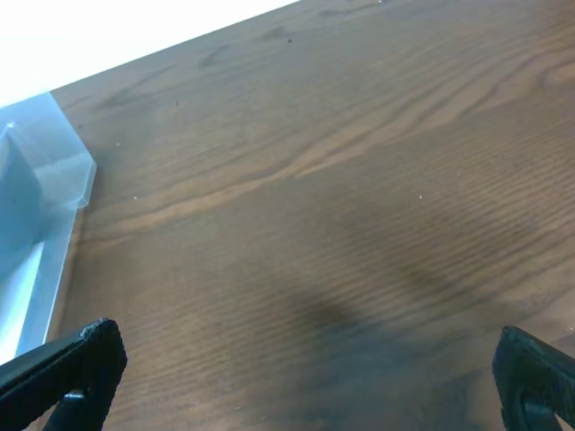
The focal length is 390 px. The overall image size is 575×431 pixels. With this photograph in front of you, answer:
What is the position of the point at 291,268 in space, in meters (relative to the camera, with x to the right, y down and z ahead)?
(0.003, 0.036, 0.262)

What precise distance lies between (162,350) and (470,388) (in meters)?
0.180

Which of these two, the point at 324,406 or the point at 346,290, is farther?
the point at 346,290

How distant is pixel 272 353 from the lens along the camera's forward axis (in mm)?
228

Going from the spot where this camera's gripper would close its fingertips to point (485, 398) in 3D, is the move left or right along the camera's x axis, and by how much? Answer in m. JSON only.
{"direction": "right", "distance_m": 0.092}

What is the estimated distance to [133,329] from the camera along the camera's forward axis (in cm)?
26.5

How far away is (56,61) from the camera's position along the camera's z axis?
546mm

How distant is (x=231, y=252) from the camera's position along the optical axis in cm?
28.5

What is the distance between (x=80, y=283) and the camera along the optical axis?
0.305 metres

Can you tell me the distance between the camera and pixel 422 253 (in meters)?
0.243

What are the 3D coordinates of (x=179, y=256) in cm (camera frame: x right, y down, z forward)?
(-8.1, 3.1, 29.7)

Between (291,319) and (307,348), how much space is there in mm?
22

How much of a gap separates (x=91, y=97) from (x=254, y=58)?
0.742ft

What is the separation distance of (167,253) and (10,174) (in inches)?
5.22

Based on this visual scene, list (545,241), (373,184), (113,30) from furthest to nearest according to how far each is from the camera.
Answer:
1. (113,30)
2. (373,184)
3. (545,241)

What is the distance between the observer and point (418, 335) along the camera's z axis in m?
0.211

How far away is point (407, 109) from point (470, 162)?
0.275 feet

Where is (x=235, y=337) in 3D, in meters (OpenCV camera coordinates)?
(-0.032, 0.075, 0.241)

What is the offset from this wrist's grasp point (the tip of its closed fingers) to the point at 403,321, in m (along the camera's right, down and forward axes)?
(0.062, 0.026, 0.124)

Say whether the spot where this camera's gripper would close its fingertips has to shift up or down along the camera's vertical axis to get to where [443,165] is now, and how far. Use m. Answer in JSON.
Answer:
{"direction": "up", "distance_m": 0.071}

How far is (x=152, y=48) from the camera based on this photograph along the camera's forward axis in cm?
56.7

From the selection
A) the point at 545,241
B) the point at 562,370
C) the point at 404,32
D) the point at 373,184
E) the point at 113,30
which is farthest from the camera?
the point at 113,30

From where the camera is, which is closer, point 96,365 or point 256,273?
point 96,365

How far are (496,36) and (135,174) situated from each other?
380 millimetres

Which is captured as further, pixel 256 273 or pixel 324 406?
pixel 256 273

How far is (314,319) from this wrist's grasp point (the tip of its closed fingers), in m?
0.143

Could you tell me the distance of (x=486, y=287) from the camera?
0.218 metres
